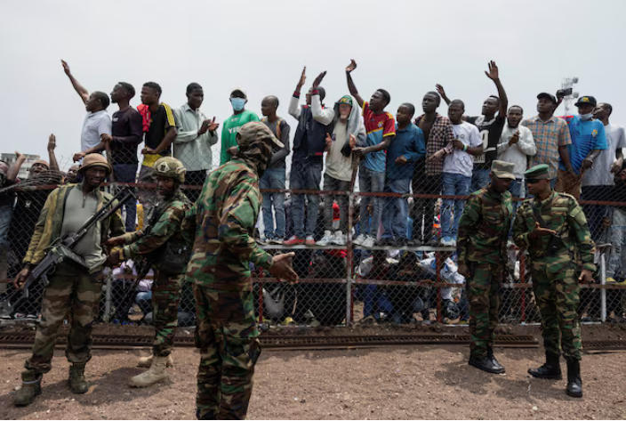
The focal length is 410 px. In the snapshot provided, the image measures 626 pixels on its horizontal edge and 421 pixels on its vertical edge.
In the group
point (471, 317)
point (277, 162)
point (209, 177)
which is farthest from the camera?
point (277, 162)

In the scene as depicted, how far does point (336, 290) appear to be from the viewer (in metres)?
5.89

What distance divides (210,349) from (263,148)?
1481 millimetres

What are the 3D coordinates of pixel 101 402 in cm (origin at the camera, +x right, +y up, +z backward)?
(-201, -183, -388)

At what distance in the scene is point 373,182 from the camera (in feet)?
19.5

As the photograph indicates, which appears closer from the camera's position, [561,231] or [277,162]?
[561,231]

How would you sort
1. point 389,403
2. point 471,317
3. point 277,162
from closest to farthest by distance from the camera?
point 389,403, point 471,317, point 277,162

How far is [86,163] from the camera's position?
4051mm

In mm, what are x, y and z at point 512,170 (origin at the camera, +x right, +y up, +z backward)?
(2322, 466, -4738)

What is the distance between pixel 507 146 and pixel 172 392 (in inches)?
219

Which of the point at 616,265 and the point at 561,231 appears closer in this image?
the point at 561,231

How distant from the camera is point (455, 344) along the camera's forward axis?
18.6 ft

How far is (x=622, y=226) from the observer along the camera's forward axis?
6.57 meters

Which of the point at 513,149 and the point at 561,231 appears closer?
the point at 561,231

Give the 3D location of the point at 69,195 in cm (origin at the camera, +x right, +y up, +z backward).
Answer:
(-245, 15, -411)

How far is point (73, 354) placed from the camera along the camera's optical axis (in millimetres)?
4008

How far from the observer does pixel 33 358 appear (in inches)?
149

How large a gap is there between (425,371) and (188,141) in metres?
4.44

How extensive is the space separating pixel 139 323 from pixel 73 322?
77.4 inches

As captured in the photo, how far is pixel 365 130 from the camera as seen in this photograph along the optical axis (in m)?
6.08

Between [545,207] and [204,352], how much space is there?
3943mm

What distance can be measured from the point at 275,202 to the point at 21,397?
11.4 feet

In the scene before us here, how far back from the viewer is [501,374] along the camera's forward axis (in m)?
4.78
